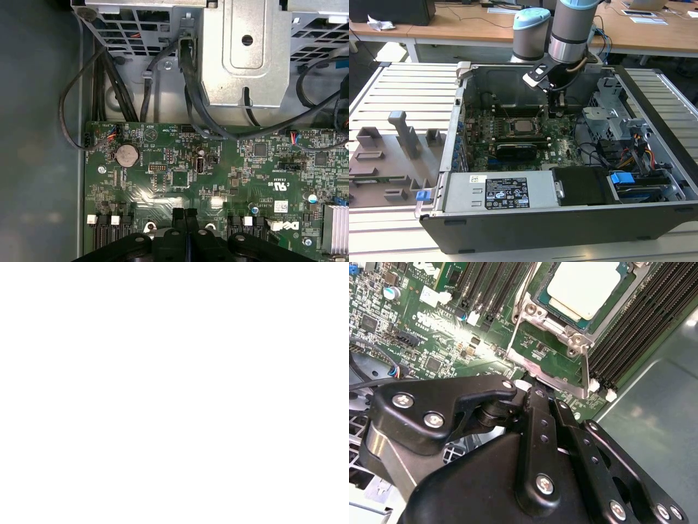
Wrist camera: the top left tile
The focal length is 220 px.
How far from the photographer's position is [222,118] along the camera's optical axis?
21.3 cm

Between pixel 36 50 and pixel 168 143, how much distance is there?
121mm

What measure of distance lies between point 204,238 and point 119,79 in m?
0.16

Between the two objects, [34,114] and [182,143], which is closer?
[34,114]

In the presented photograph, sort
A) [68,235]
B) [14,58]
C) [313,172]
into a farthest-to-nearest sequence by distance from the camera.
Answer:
[313,172]
[68,235]
[14,58]

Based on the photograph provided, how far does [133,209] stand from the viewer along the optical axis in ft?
0.66

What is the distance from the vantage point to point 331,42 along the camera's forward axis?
158mm

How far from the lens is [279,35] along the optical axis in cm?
11.6

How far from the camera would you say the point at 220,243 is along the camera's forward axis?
10.3 cm

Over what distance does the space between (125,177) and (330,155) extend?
0.19 m

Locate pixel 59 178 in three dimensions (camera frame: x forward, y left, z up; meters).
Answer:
(0.159, 0.084, -0.033)

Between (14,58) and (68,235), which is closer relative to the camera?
(14,58)

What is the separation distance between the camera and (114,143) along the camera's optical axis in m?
0.20

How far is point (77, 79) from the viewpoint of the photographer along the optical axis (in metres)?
0.17

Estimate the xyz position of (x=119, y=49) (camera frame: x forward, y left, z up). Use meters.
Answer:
(0.186, 0.047, 0.073)

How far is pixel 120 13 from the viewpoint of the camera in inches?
5.03

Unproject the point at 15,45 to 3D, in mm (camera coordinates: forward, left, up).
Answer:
(110, 81, 45)

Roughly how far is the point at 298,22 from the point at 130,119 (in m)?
0.15

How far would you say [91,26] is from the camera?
14.3cm

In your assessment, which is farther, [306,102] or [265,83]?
[306,102]

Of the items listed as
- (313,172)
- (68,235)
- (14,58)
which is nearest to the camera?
(14,58)

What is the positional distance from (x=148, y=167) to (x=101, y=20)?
0.406 ft

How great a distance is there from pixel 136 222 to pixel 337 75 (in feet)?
0.80
